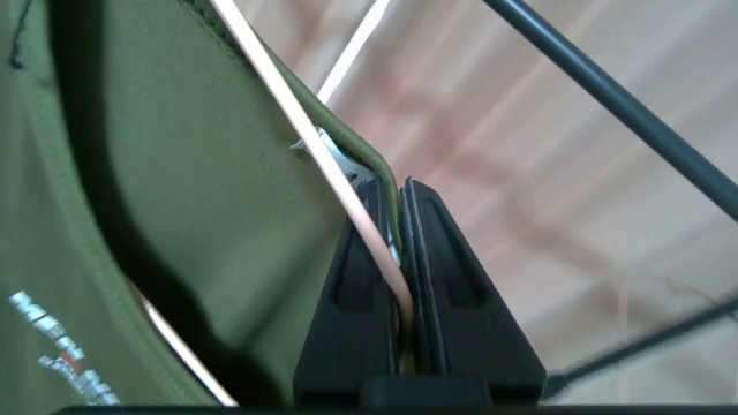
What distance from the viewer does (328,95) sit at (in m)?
0.72

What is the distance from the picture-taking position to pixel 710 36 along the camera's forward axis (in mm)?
386

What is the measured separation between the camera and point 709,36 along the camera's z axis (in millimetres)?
386

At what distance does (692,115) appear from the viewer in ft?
1.40

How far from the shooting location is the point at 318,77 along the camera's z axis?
736mm

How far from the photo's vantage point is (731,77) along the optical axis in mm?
396

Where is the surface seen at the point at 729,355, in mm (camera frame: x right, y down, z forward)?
(576, 233, 583)

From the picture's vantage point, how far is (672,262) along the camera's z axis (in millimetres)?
543

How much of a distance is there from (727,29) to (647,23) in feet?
0.23

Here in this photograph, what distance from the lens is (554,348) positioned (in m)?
0.71

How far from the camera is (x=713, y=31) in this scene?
383mm

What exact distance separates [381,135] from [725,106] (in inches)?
18.65

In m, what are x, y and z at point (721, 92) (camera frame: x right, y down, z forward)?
(0.392, -0.127, 0.405)

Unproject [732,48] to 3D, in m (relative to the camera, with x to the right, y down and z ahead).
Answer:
(0.382, -0.166, 0.383)
